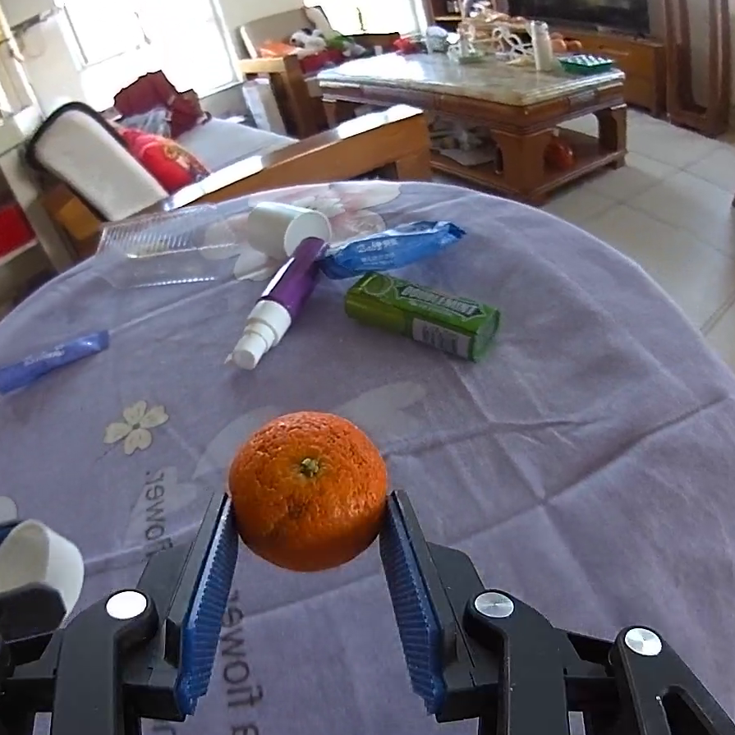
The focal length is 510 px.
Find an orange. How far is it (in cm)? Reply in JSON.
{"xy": [307, 482], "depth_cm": 11.1}
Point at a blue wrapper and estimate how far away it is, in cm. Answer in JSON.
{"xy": [380, 252], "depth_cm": 27.5}
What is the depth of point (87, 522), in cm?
22.9
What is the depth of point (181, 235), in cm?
42.2
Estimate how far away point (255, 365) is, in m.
0.279
